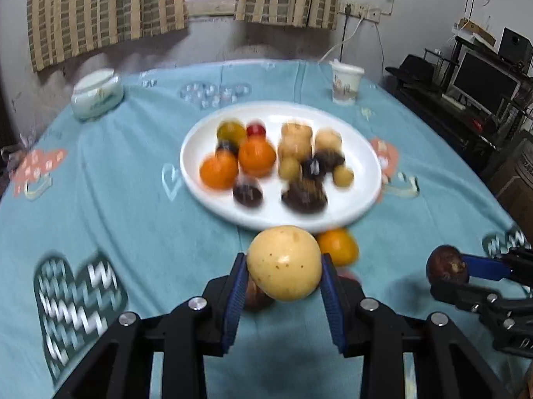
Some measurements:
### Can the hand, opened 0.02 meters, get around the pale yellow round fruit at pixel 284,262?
no

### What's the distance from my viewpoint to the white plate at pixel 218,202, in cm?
22

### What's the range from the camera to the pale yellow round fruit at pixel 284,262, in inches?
4

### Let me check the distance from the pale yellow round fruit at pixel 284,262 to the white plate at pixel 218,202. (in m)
0.14

